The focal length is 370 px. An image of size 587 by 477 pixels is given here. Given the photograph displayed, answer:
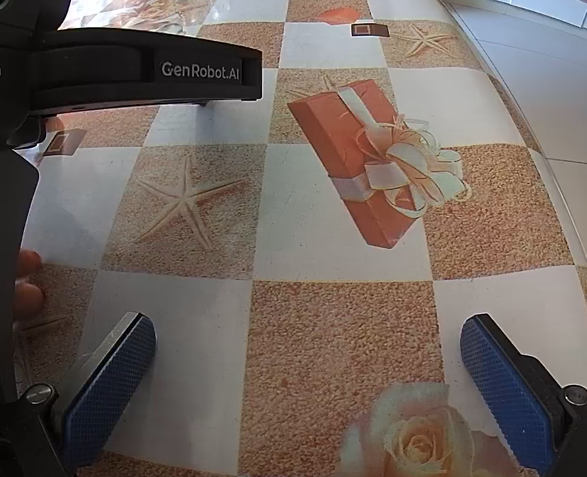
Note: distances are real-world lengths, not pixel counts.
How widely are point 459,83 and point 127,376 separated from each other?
208 millimetres

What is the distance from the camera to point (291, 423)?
100 millimetres

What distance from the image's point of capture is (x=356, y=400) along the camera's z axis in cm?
10.2

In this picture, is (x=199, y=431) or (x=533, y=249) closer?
(x=199, y=431)

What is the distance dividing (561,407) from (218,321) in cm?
10.3

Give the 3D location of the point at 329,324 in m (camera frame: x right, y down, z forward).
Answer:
(0.011, 0.028, 0.116)

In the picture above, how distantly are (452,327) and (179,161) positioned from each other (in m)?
0.130

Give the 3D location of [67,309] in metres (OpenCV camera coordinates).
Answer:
(-0.086, 0.029, 0.120)

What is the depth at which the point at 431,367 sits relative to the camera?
0.105 meters

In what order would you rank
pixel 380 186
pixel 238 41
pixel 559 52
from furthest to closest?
pixel 559 52, pixel 238 41, pixel 380 186

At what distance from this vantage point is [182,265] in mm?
130

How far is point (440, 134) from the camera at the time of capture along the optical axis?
0.519 feet

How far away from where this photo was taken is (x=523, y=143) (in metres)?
0.152

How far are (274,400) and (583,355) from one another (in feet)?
0.359

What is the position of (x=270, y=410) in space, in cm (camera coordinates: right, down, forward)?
(-0.7, 5.2, 10.3)

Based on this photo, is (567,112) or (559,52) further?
(559,52)

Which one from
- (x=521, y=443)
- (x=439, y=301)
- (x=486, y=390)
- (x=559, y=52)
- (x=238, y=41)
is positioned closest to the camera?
(x=521, y=443)

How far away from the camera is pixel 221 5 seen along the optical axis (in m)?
0.252

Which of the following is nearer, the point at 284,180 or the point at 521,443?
the point at 521,443

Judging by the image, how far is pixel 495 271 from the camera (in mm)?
120

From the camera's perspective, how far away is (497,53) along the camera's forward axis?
47.76 inches

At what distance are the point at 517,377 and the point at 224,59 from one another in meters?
0.128

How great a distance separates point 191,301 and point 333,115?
10.8 centimetres
